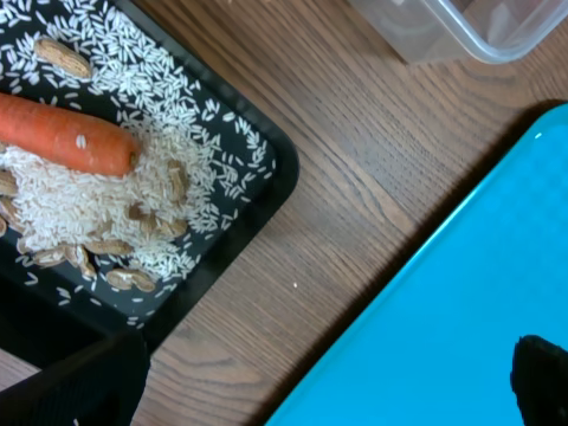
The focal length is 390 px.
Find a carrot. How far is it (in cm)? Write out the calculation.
Location: (50, 130)
Edges: (34, 152), (47, 106)
Span in the image = √((47 - 34)² + (152 - 106)²) = 48 px
Real span ≈ 2.6 cm
Distance = focal length × real span / span in the image = 390 × 2.6 / 48 = 21.1 cm
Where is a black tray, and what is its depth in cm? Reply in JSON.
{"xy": [11, 312], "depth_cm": 22.2}
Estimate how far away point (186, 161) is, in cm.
23.3
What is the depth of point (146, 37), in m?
0.216
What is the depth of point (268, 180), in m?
0.248
